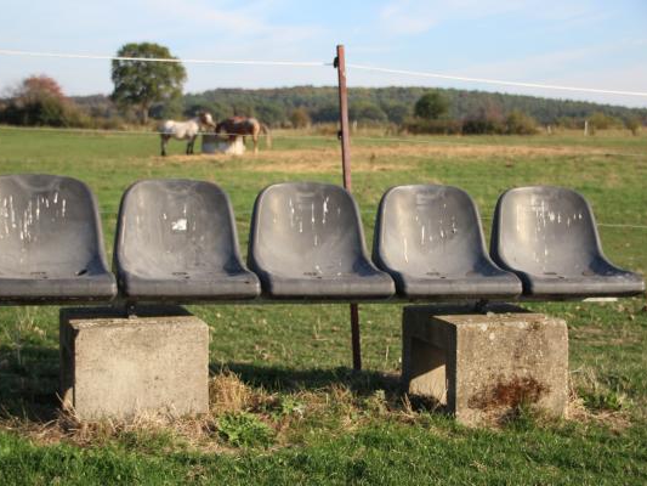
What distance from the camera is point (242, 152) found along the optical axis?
93.2 feet

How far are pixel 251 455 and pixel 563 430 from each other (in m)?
1.67

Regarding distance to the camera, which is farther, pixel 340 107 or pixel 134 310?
pixel 340 107

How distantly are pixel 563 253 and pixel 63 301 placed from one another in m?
3.04

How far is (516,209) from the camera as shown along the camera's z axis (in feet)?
19.5

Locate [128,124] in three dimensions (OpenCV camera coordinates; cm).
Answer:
(-686, -415, 3389)

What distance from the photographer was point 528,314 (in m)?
5.31

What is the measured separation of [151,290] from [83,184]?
3.45 ft

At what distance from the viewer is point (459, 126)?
99.6 ft

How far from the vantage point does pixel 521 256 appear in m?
5.89

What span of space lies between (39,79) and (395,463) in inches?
1335

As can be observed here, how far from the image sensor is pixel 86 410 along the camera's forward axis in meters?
4.62

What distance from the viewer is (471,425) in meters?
4.99

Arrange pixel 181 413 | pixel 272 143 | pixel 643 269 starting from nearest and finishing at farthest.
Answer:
pixel 181 413 < pixel 643 269 < pixel 272 143

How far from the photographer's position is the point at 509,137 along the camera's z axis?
2753 centimetres

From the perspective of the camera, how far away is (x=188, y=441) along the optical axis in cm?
446

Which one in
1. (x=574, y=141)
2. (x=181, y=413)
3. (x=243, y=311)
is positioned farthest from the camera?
(x=574, y=141)

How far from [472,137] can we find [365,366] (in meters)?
22.2

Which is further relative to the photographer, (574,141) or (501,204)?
(574,141)

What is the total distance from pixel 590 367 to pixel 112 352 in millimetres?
3277

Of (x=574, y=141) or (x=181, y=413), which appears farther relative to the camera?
(x=574, y=141)

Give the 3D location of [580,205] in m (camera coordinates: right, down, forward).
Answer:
(1.60, -0.23, 6.06)

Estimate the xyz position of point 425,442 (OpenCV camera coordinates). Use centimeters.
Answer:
(48, 94, 457)
